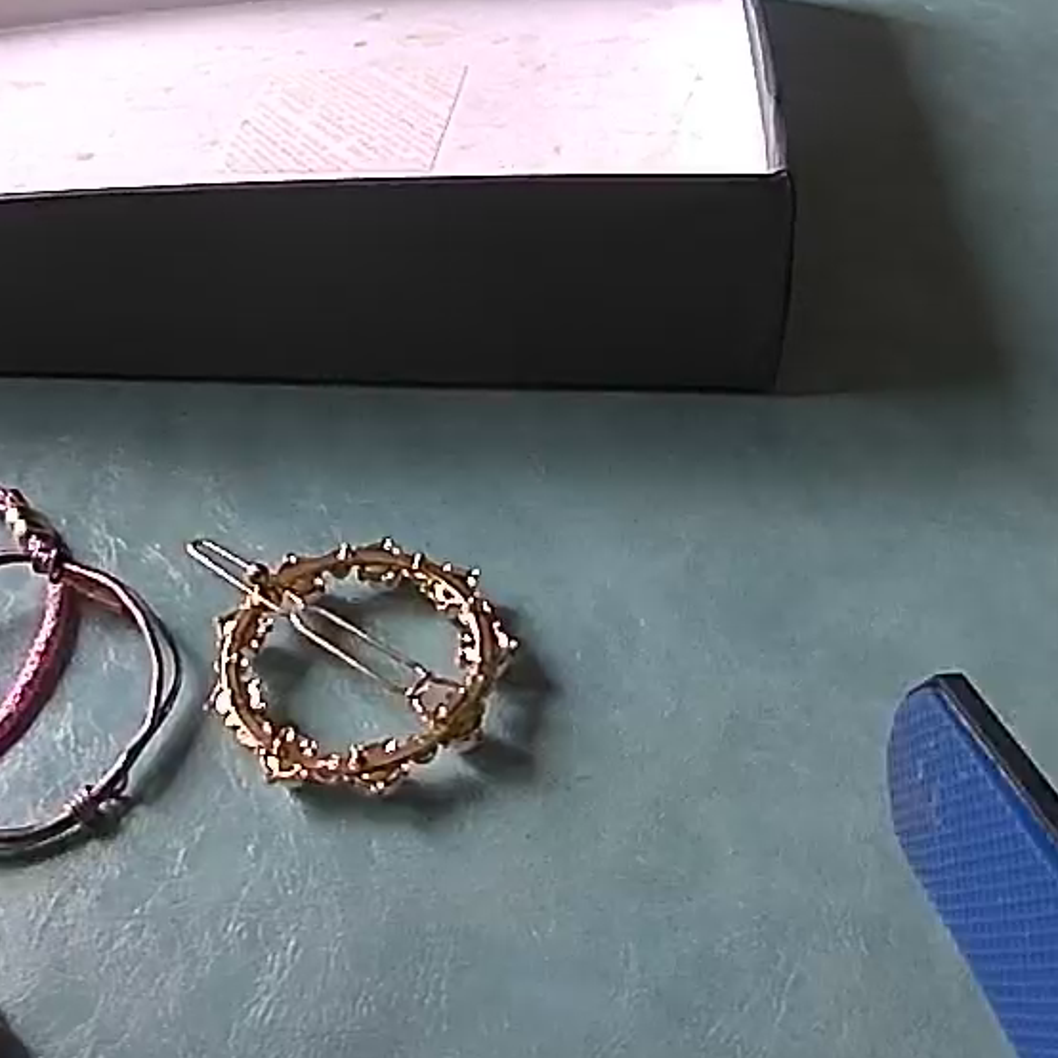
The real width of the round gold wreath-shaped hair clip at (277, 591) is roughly 1.6 inches.
